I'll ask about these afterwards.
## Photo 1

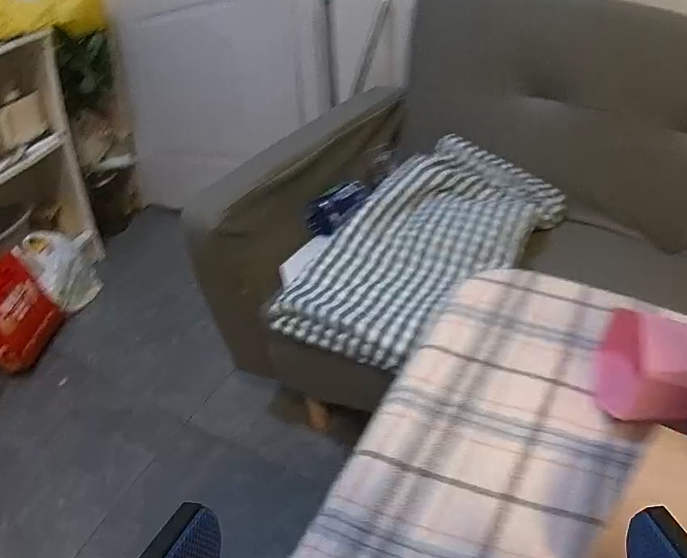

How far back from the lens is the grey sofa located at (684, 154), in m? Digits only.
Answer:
0.727
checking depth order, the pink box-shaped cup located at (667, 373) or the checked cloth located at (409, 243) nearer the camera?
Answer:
pink box-shaped cup
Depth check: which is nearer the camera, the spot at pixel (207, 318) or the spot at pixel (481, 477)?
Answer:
spot at pixel (481, 477)
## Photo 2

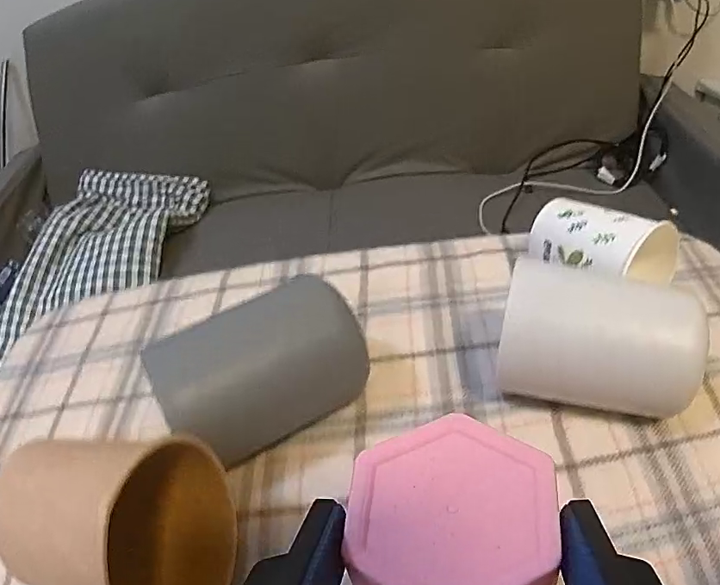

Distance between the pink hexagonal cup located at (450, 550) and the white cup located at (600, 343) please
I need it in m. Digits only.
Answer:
0.164
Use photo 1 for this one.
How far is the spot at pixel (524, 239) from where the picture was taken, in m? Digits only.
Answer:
0.735
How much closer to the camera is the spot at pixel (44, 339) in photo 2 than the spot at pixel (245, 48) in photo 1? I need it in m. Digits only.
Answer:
0.910
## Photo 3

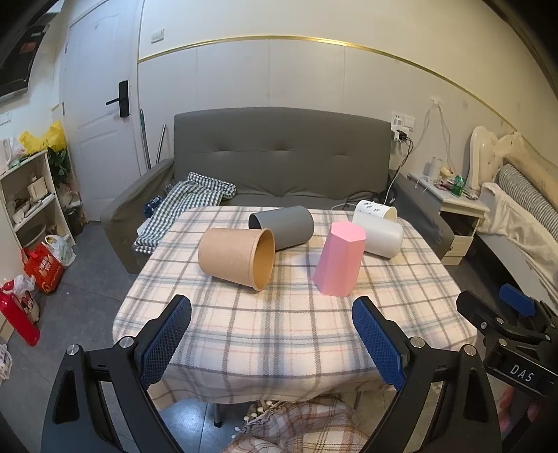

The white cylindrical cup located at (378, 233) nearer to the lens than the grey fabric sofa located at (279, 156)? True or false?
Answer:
true
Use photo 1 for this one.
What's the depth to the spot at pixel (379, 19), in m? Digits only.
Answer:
1.031
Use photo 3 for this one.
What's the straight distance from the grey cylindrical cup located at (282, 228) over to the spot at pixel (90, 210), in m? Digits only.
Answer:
1.962
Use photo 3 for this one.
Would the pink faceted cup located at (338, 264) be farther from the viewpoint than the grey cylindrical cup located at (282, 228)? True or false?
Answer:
false
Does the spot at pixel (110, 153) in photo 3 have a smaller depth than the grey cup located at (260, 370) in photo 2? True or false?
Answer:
false
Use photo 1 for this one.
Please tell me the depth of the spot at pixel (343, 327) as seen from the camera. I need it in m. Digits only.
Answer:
0.640
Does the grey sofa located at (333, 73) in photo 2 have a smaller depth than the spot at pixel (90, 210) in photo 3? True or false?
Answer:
true
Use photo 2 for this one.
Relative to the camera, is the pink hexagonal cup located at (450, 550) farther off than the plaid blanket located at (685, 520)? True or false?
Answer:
false
